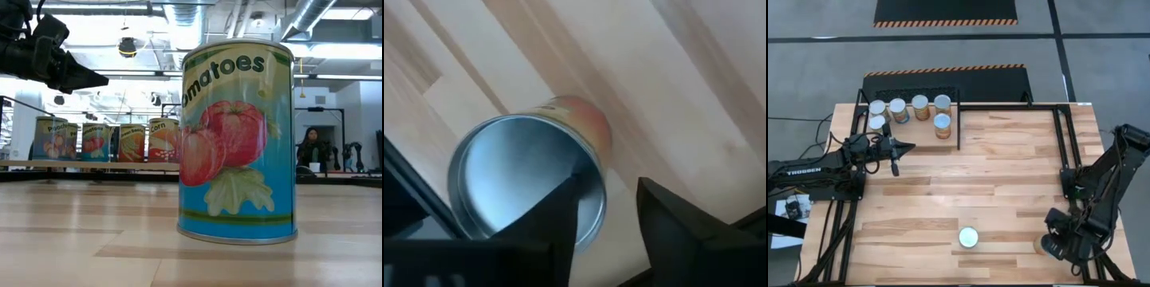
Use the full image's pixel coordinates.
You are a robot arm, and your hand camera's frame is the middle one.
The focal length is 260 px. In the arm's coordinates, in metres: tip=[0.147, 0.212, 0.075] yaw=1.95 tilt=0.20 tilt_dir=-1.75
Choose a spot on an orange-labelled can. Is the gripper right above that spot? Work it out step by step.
Orange-labelled can: pixel (528, 188)
Spot straight below the gripper: (607, 190)
Error right in the picture ≈ -0.029 m
Error up in the picture ≈ 0.005 m
Picture right, in the arm's axes = (cos(yaw), sin(yaw)) = (cos(1.95), sin(1.95)) = (-0.370, 0.929)
Picture up, in the arm's axes = (-sin(yaw), cos(yaw)) = (-0.929, -0.370)
Move = error right × picture right + error up × picture up = -0.029 × (-0.370, 0.929) + 0.005 × (-0.929, -0.370) = (0.006, -0.029) m
Target = tip + move = (0.147, 0.212) + (0.006, -0.029) = (0.153, 0.183) m
Distance to move = √(0.006² + (-0.029)²) = 0.030 m
Lined up (within 0.02 m)? 0.030 ≥ 0.02, so no
